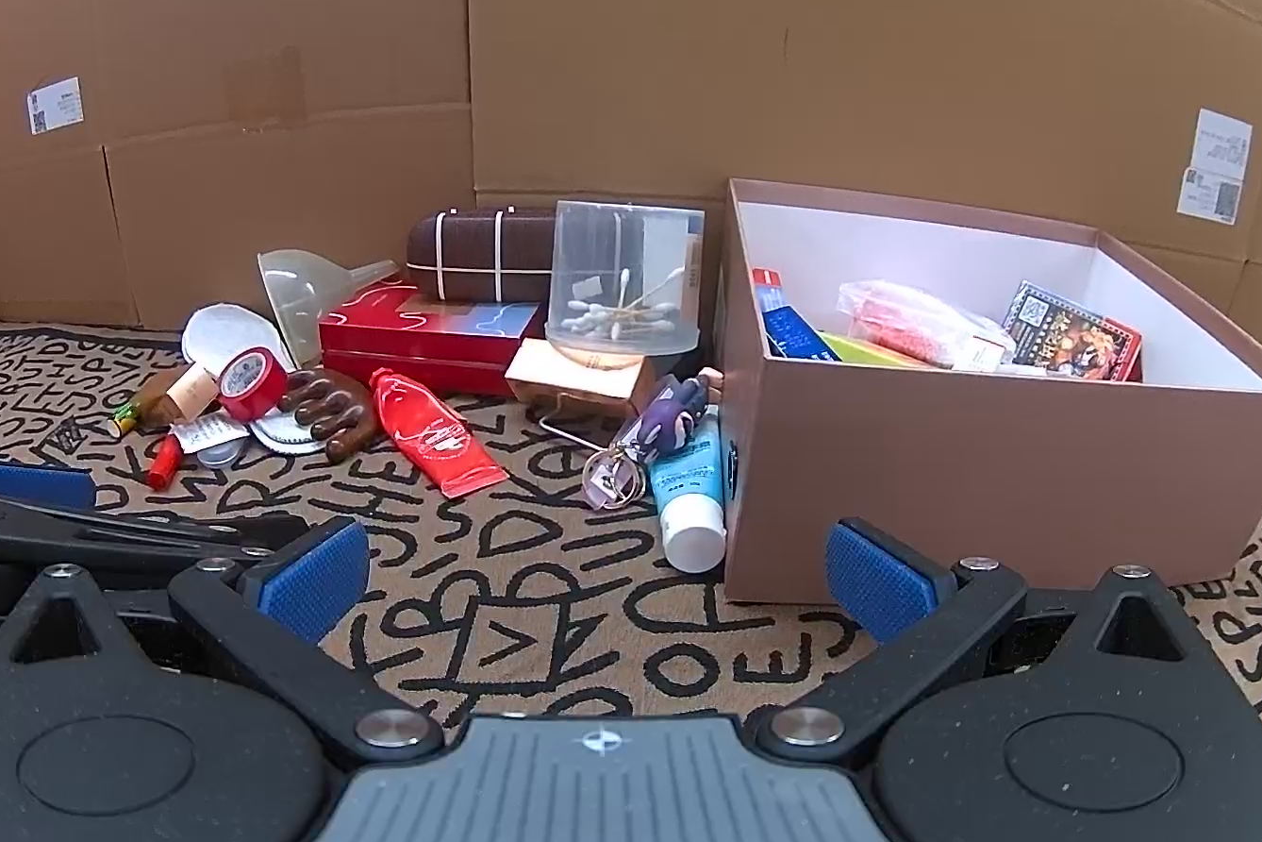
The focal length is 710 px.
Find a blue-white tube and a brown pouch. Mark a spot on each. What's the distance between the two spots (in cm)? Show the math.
Blue-white tube: pixel (684, 480), depth ≈ 33.8 cm
Brown pouch: pixel (464, 254), depth ≈ 46.6 cm
Offset in the image plane ≈ 18.5 cm
Depth offset = 46.6 − 33.8 = 12.8 cm
Total distance = √(offset in the image plane² + depth offset²) = √(18.5² + 12.8²) = 22.5 cm
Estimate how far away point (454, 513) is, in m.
0.35
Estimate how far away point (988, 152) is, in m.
0.44
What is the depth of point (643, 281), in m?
0.40
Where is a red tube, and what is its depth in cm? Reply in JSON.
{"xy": [422, 425], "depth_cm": 40.4}
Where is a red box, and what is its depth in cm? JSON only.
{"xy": [453, 348], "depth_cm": 43.9}
